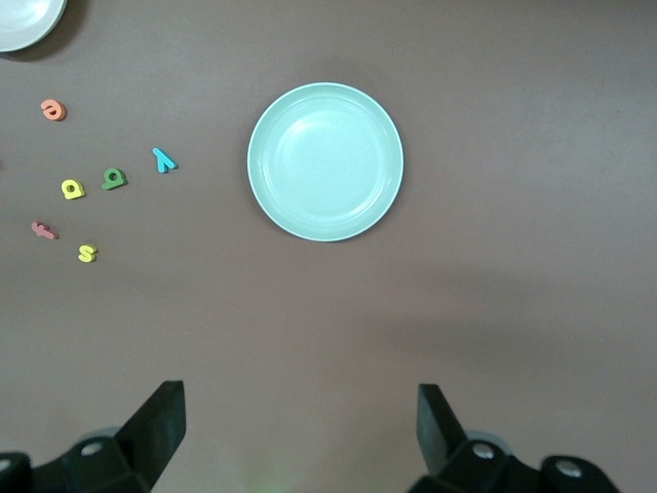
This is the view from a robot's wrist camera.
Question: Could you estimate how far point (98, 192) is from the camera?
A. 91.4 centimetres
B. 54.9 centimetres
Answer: B

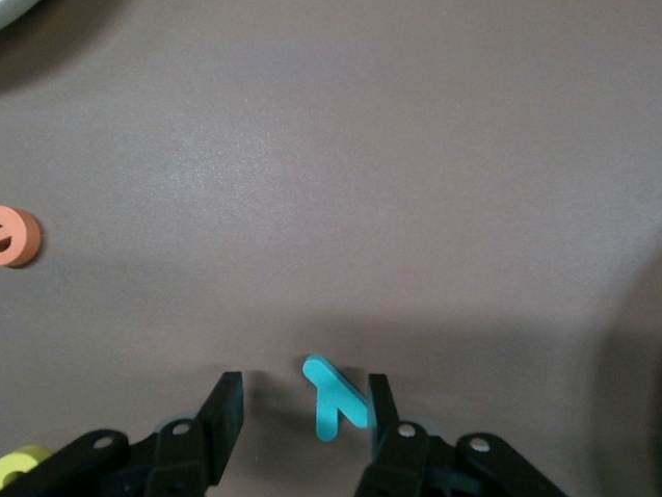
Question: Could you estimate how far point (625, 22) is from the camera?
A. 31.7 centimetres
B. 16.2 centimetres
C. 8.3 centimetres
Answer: B

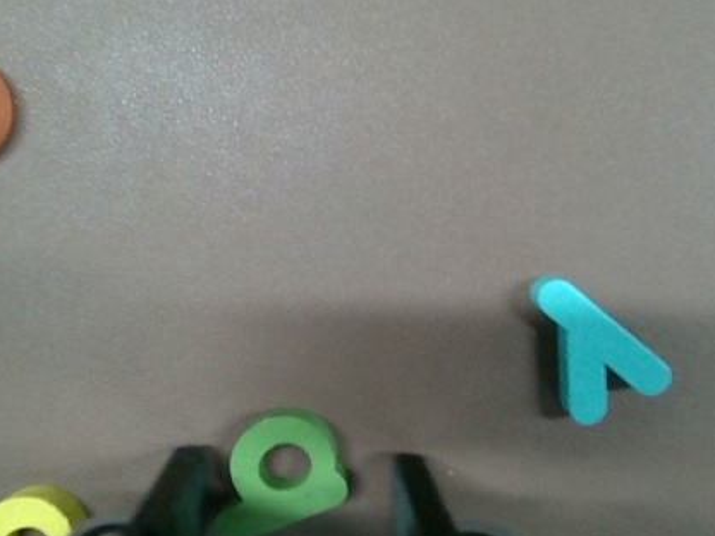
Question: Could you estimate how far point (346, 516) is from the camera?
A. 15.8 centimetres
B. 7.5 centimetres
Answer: A

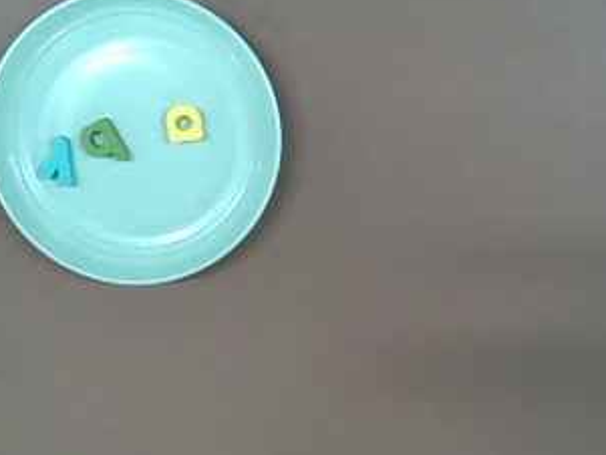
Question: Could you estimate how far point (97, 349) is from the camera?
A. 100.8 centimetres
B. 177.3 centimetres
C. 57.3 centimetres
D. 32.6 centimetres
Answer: C

